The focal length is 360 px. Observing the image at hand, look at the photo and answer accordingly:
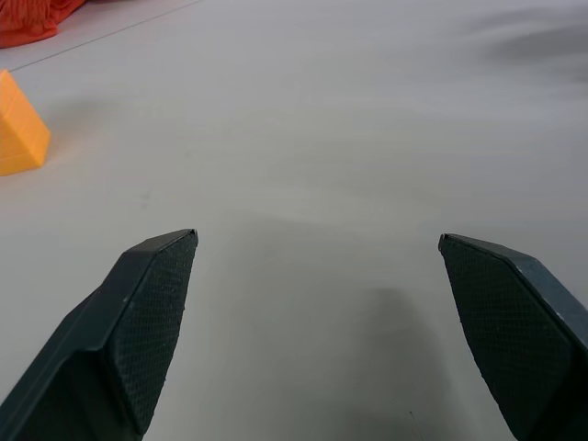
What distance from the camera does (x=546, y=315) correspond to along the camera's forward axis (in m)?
0.062

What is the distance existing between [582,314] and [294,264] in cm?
8.2

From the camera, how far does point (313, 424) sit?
91 millimetres

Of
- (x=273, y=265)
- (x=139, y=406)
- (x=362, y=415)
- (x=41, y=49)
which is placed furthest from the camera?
(x=41, y=49)

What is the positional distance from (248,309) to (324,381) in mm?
32

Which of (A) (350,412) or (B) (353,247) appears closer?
(A) (350,412)

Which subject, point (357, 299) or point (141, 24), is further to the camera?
point (141, 24)

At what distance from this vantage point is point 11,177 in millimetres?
199

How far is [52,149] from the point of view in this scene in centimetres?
21.6

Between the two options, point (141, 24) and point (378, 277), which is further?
point (141, 24)

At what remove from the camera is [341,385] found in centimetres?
9.7

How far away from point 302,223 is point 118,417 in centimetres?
9.2

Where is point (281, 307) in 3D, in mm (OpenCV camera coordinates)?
(-4, 27, 115)

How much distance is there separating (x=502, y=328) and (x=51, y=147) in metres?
0.247

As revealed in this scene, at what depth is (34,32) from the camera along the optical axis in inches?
15.50

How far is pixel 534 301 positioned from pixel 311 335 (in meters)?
0.061

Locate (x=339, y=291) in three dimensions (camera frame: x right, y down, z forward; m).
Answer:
(0.015, 0.023, 0.118)

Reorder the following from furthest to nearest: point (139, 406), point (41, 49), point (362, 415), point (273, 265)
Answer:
point (41, 49), point (273, 265), point (362, 415), point (139, 406)

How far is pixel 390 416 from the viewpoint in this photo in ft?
0.294

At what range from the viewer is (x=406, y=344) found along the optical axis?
4.01 inches

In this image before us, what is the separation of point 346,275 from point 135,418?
3.00 inches

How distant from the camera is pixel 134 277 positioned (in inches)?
2.63

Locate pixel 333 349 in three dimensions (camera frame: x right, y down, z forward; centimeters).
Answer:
(1.2, 3.7, 10.5)
